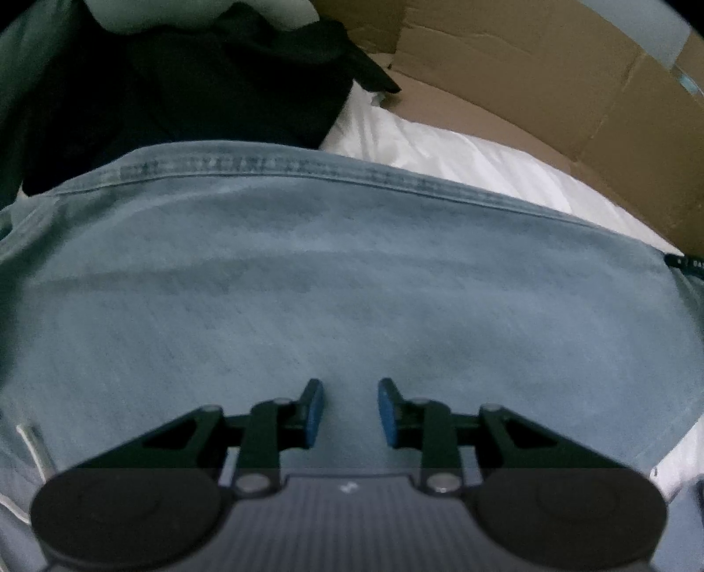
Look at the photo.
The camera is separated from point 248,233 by 17.5 centimetres.
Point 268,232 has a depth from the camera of 17.8 centimetres.
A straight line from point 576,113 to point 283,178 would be 41.8 centimetres long.
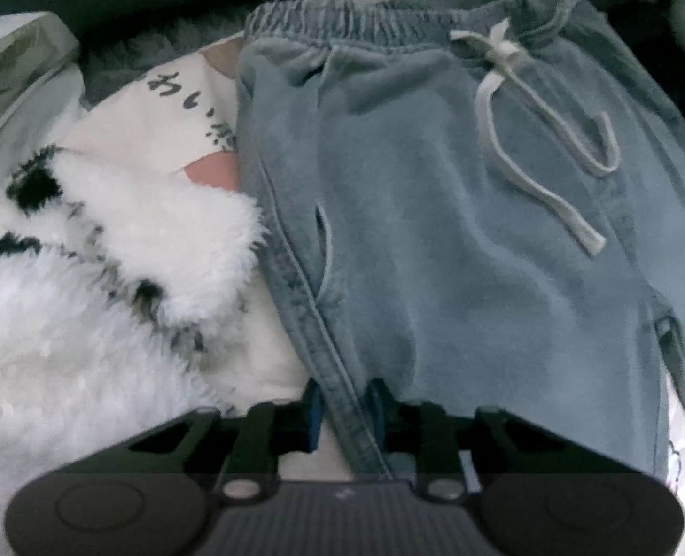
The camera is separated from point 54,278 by 7.7 centimetres.
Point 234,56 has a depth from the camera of 18.0 centimetres.
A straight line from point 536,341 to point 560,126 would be 16.8 centimetres long.
